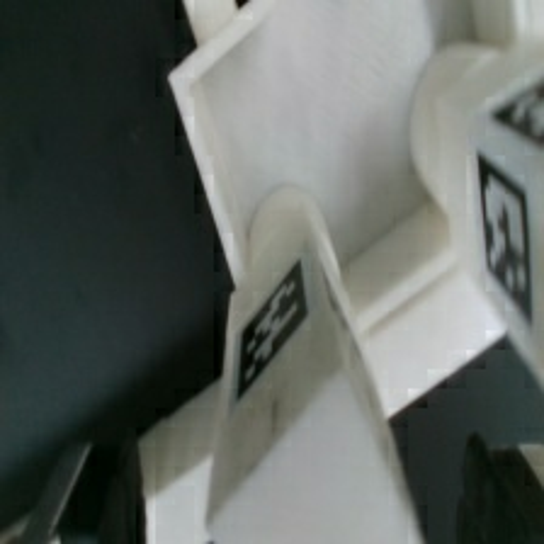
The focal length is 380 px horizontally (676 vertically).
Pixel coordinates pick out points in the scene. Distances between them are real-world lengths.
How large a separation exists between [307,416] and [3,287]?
14.4cm

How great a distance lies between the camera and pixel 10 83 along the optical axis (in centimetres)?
13.8

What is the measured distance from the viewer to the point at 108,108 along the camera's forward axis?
14.2cm

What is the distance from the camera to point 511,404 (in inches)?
7.06

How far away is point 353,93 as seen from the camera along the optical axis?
0.471ft

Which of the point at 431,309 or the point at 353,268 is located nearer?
the point at 431,309

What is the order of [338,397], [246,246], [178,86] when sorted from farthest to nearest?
1. [246,246]
2. [178,86]
3. [338,397]

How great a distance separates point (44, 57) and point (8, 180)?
3.2 centimetres

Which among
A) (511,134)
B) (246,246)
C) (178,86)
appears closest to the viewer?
(511,134)

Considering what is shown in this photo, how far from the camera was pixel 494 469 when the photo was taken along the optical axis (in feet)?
0.24

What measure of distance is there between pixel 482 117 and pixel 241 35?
0.222 feet

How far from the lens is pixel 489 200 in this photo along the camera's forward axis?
10.0cm

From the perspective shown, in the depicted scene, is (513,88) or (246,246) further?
(246,246)

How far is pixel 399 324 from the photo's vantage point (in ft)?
0.44

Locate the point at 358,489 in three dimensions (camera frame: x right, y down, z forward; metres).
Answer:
(0.016, 0.024, 0.073)

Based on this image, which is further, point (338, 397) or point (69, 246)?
point (69, 246)

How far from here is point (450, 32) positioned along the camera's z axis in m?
0.14

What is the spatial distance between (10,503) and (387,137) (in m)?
0.19

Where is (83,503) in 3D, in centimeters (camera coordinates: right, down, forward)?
(-3.5, 2.4, 7.0)

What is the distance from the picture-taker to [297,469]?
0.07 metres

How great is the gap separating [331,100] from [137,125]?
0.07 meters

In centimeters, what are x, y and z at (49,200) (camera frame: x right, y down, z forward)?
(-8.7, -1.5, 14.8)

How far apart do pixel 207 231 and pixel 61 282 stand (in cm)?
6.0
